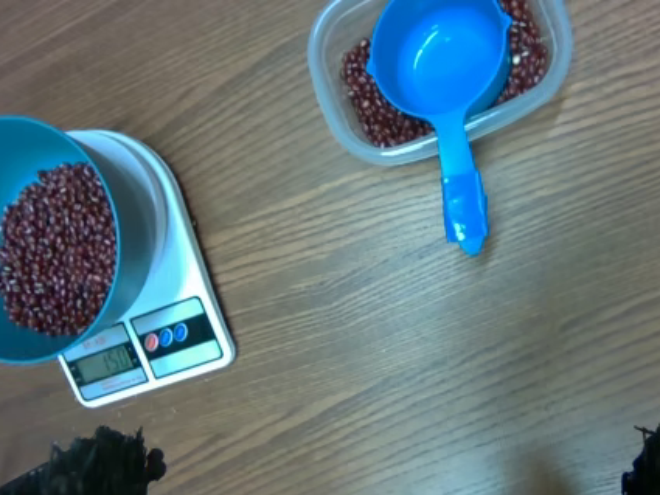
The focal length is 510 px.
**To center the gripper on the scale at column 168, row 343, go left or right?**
Relative to the end effector, the scale at column 168, row 343 falls on the left.

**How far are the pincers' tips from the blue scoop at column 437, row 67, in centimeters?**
The straight-line distance between the gripper tips and the blue scoop at column 437, row 67 is 31.5 cm.

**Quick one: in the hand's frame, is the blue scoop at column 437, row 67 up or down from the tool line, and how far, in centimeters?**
For the arm to point straight at the blue scoop at column 437, row 67, its up/down shift in the tool frame is 5.9 cm up.

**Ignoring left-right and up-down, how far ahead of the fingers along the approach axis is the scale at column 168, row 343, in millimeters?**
Projected onto the approach axis, the distance from the fingertips to the scale at column 168, row 343 comes to 282 mm.

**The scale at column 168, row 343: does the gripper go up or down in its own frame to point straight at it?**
In gripper coordinates, the vertical direction toward the scale at column 168, row 343 is down.

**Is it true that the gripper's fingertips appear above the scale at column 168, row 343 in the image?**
No.

